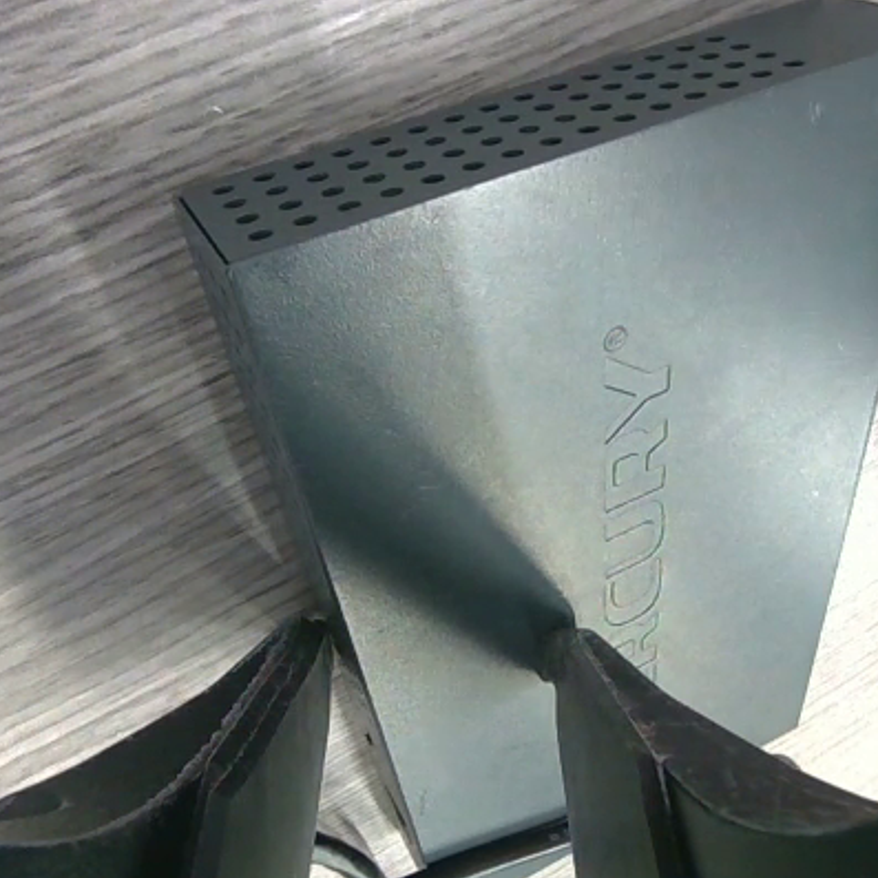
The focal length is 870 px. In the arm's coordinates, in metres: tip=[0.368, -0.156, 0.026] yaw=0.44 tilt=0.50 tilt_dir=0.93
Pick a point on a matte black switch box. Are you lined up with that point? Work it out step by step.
Matte black switch box: pixel (560, 326)
Going straight down, the gripper lands at: (438, 637)
Gap right in the image ≈ 0.013 m
Gap up in the image ≈ 0.059 m
Image right, in the arm's axes = (cos(yaw), sin(yaw)) = (cos(0.44), sin(0.44)) = (0.905, 0.426)
Image up, in the arm's axes = (-sin(yaw), cos(yaw)) = (-0.426, 0.905)
Move = gap right × image right + gap up × image up = 0.013 × (0.905, 0.426) + 0.059 × (-0.426, 0.905) = (-0.013, 0.059) m
Goal = tip + move = (0.368, -0.156) + (-0.013, 0.059) = (0.355, -0.097) m
Length of the move = √((-0.013)² + 0.059²) = 0.060 m
Lined up (within 0.02 m)? 0.060 ≥ 0.02, so no
